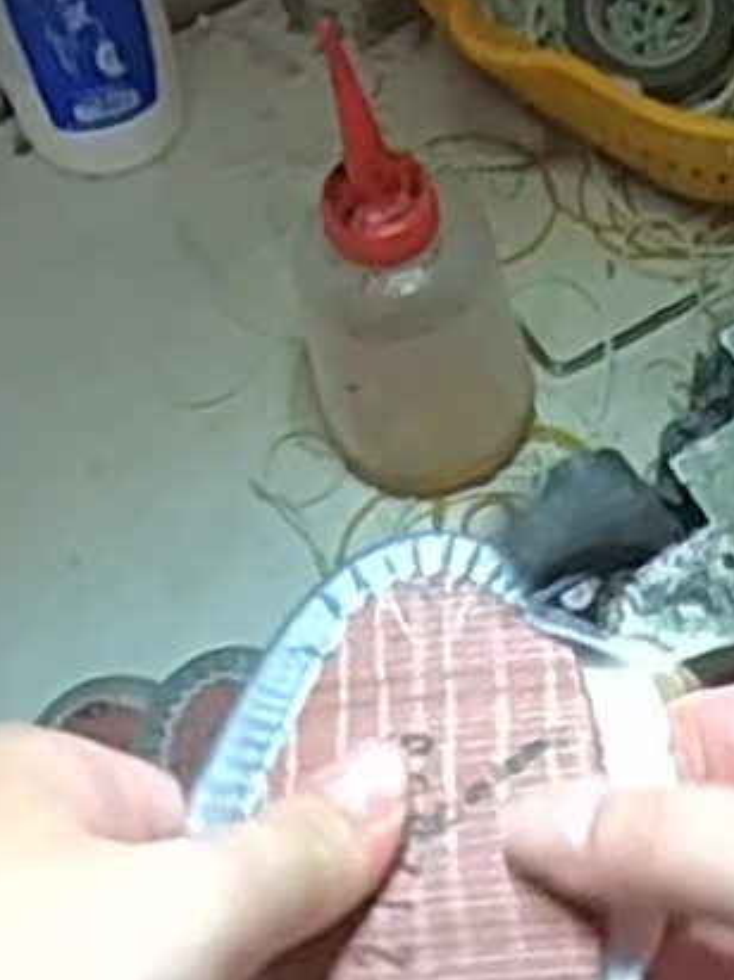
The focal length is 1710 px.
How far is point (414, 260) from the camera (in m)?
0.45
